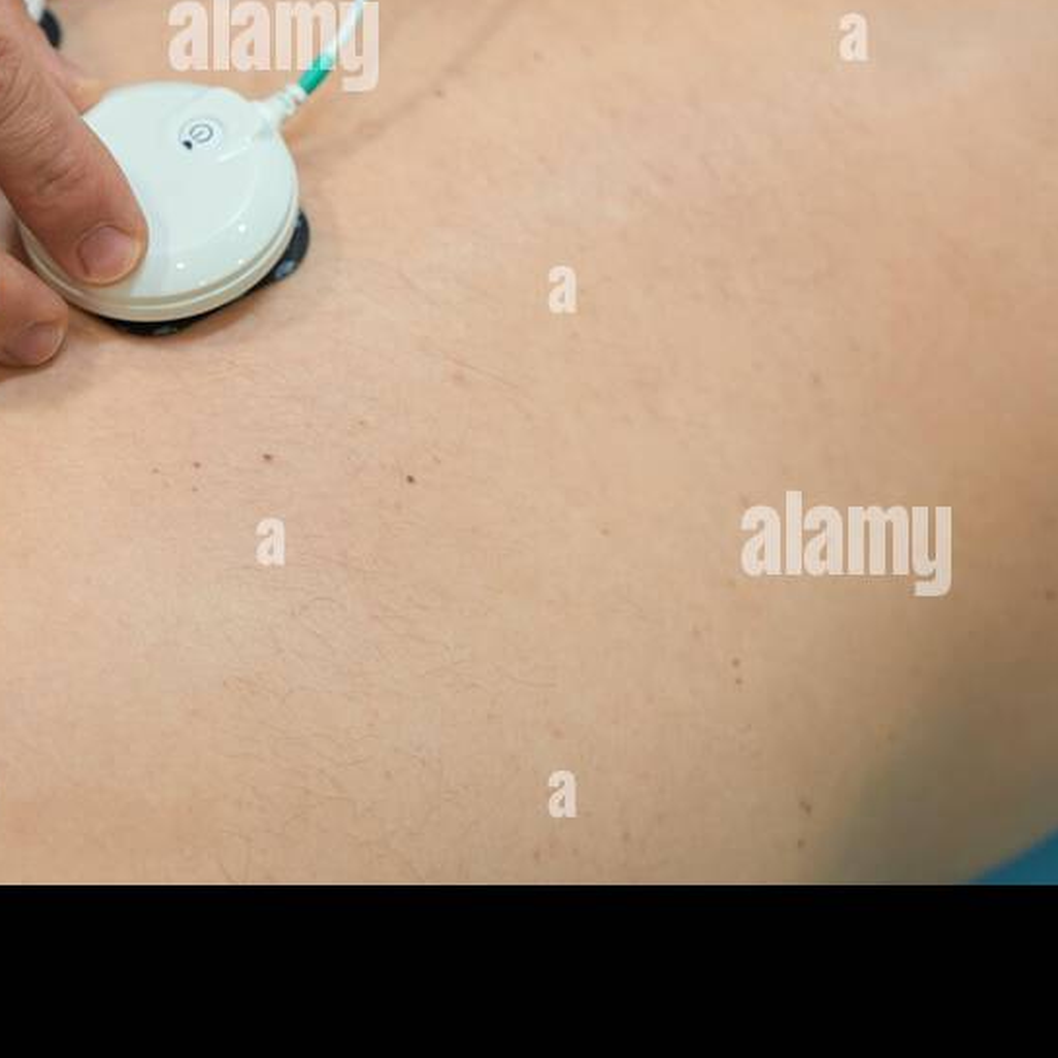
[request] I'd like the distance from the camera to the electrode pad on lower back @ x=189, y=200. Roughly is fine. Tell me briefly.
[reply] Maybe 63 centimetres.
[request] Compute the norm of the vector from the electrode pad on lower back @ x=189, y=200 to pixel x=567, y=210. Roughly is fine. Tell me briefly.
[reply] 8 centimetres or so.
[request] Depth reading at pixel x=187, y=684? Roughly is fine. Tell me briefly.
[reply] About 60 centimetres.
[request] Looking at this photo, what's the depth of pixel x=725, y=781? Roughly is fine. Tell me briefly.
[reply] Estimated at 62 centimetres.
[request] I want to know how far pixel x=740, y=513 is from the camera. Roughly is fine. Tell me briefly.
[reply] 64 centimetres or so.
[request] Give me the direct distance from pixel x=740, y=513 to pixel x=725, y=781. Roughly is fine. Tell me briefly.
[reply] Around 5 centimetres.
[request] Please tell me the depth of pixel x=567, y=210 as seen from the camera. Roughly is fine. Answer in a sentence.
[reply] Pixel x=567, y=210 sits about 66 centimetres away.
